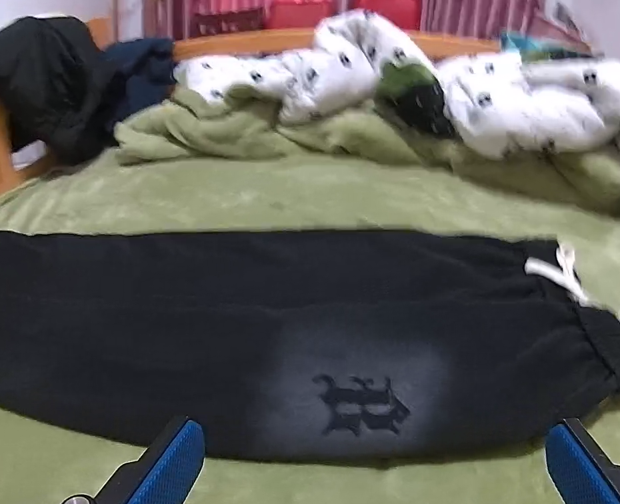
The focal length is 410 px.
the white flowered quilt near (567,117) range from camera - 57.3 centimetres
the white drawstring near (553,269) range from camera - 39.9 centimetres
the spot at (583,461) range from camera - 7.3 centimetres
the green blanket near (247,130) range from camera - 82.9 centimetres
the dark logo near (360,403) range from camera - 29.0 centimetres
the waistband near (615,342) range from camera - 28.9 centimetres
